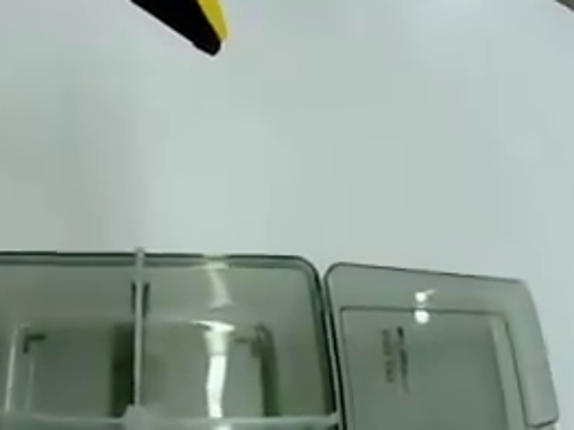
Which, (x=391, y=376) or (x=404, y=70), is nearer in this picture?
(x=391, y=376)

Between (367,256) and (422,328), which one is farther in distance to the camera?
(367,256)

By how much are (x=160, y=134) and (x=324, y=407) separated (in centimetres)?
16.1

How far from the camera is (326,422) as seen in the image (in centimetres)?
11.9

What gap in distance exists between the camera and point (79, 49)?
0.875 ft

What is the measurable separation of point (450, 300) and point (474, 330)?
0.018 meters

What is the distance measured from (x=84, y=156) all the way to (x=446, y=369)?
192mm

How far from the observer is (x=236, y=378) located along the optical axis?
0.552 feet

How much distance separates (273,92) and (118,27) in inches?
4.65

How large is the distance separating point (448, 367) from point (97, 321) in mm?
141

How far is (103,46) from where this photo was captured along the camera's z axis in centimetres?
27.2

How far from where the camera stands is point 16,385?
0.140 metres

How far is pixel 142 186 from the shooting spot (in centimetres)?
21.1

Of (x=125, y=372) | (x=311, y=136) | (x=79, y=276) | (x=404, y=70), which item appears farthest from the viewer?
(x=404, y=70)

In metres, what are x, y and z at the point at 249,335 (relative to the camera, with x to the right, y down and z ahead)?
(-0.014, 0.047, 0.180)

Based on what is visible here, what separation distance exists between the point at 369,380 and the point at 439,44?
341 millimetres

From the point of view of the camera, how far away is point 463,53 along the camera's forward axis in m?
0.400

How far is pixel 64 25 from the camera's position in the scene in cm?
28.2

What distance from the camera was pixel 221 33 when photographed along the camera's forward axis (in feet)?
0.406

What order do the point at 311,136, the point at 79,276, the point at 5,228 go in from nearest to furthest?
1. the point at 79,276
2. the point at 5,228
3. the point at 311,136

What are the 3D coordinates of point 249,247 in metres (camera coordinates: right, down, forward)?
(-0.017, 0.015, 0.206)

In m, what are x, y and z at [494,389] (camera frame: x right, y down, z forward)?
(0.093, 0.066, 0.173)

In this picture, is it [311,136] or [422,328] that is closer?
[422,328]
